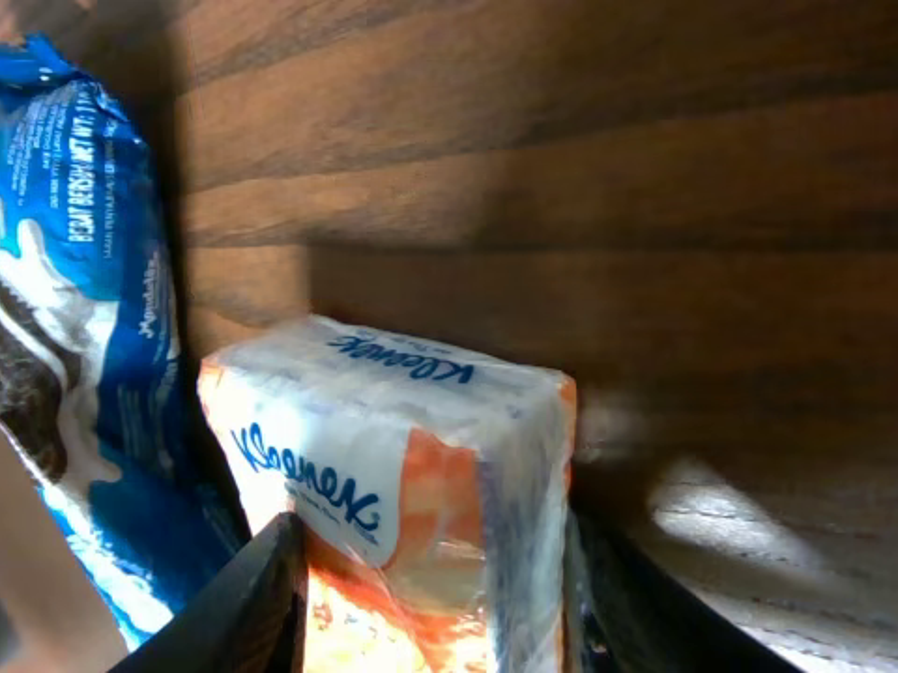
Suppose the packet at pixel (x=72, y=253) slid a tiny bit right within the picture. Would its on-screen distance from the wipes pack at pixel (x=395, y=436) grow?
no
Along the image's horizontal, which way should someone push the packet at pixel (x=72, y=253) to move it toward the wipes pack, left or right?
right
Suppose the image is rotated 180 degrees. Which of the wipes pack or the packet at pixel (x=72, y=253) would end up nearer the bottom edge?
the packet
